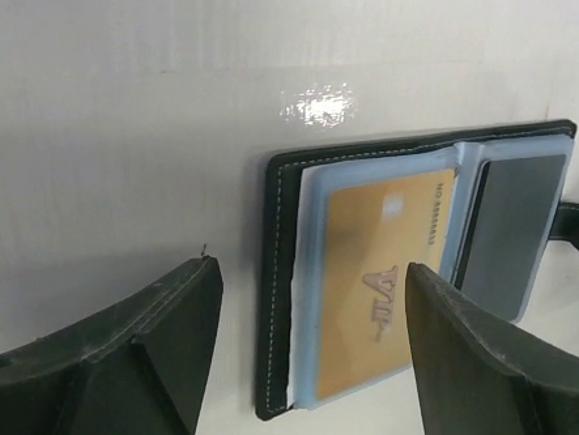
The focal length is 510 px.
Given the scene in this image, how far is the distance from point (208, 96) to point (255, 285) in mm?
65

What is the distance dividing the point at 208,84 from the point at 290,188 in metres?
0.04

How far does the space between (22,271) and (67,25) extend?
0.200 feet

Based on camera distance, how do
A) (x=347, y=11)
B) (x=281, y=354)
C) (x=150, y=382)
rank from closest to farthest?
(x=150, y=382) < (x=347, y=11) < (x=281, y=354)

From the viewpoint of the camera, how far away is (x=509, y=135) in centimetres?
19.8

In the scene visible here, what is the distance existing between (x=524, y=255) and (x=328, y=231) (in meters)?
0.12

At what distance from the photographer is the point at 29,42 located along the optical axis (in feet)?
0.37

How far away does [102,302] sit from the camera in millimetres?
145

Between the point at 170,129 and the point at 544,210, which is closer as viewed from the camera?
the point at 170,129

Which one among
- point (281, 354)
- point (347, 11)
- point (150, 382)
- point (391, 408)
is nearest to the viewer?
point (150, 382)

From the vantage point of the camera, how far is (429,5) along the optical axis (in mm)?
160

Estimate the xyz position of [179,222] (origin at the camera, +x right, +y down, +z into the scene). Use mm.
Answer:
(-31, 1, 148)

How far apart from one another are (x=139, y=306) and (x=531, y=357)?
2.87 inches

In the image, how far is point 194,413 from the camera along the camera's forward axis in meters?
0.12

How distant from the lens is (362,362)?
0.19 m

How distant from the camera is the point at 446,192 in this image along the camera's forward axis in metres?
0.18

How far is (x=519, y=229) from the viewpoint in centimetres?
21.6

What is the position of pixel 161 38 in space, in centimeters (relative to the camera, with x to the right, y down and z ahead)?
(-3.1, -4.4, 12.5)

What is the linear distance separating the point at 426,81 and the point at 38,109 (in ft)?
0.39

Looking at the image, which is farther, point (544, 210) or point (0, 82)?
point (544, 210)

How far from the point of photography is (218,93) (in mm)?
138

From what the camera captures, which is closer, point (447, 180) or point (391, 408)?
point (447, 180)

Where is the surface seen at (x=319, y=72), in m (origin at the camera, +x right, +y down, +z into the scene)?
(0.009, -0.043, 0.150)
